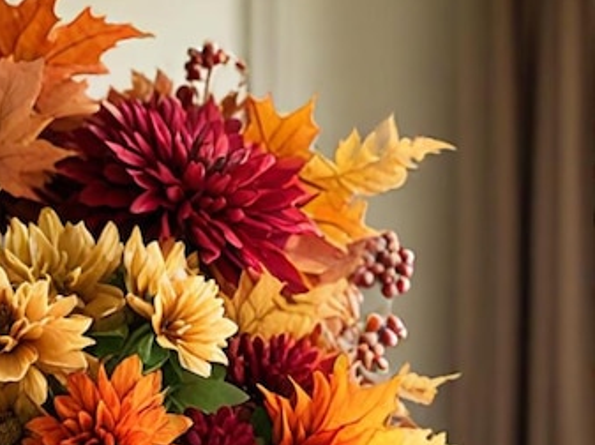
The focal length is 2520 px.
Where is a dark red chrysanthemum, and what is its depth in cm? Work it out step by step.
Location: (189, 184)
Endpoints: (78, 131), (311, 230)
Apparent size = √((311 − 78)² + (230 − 131)²) = 253 px
True size ≈ 20.0 cm
Distance from the camera = focal length × true size ÷ apparent size = 2520 × 20.0 ÷ 253 = 199.2 cm
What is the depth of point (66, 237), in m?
1.963
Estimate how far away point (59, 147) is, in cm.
204.9
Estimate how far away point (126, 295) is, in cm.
194.6
